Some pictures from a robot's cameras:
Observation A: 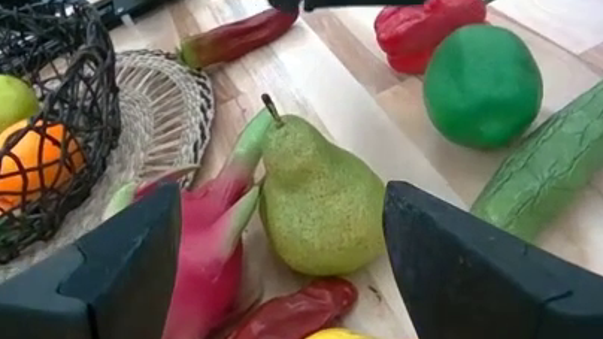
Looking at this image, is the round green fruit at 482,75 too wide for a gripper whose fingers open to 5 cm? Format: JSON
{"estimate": true}
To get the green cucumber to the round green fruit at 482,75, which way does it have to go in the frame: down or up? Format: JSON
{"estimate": "up"}
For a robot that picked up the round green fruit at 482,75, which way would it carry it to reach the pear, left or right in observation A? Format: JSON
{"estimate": "left"}
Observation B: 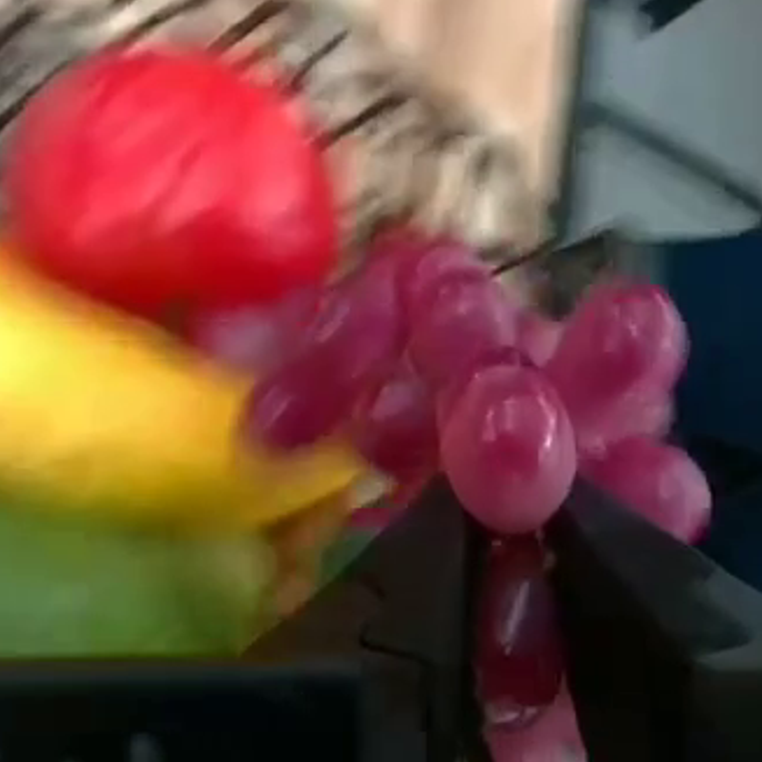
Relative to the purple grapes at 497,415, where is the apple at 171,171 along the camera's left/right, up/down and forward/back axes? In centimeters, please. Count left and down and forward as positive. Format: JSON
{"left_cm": 6.3, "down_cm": -4.8, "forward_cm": 7.8}
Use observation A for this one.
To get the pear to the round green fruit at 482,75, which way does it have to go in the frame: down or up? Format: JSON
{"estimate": "up"}
